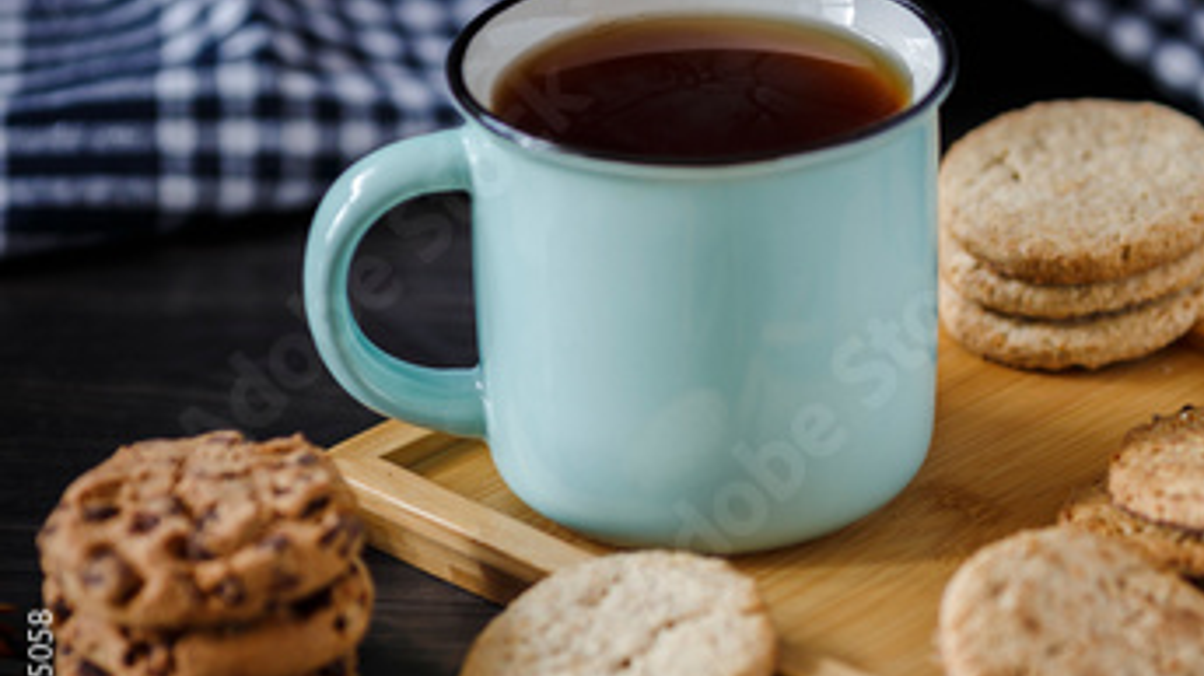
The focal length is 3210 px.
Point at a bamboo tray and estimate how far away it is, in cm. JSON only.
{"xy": [922, 534], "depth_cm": 57.9}
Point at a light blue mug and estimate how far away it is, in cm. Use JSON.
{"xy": [670, 281], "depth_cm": 53.5}
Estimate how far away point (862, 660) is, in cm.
54.3
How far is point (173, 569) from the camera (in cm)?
50.5
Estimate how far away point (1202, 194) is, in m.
0.617
